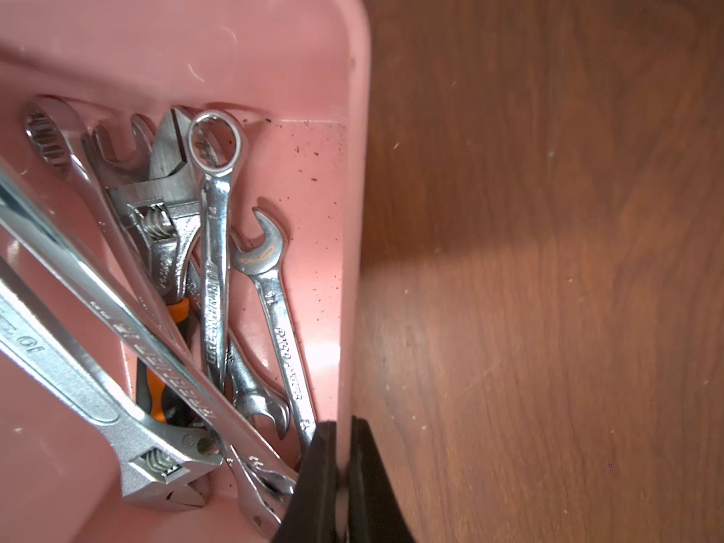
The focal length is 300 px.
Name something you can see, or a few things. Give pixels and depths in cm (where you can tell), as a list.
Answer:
- wrench [215, 263]: 14.1 cm
- storage box [354, 235]

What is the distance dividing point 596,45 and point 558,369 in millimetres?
129

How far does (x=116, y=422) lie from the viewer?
5.06 inches

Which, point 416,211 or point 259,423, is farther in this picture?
point 259,423

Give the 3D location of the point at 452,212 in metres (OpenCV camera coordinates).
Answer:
(0.040, -0.025, 0.138)

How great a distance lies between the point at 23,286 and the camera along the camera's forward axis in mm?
99

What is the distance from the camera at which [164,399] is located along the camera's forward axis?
5.58 inches

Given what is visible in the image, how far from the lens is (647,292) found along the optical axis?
0.461 ft

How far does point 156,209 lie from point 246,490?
0.470 ft

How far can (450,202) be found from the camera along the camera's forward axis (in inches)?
5.39

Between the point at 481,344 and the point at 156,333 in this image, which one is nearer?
the point at 156,333

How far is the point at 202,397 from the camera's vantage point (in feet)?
0.438

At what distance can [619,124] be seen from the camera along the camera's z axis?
0.125 metres

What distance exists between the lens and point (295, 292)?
15.1 cm

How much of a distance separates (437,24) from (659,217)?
119 millimetres

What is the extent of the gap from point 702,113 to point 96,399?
262 millimetres

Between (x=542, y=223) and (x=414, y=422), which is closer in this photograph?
(x=542, y=223)

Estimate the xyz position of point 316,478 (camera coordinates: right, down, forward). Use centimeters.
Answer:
(-1.0, 4.1, 6.4)
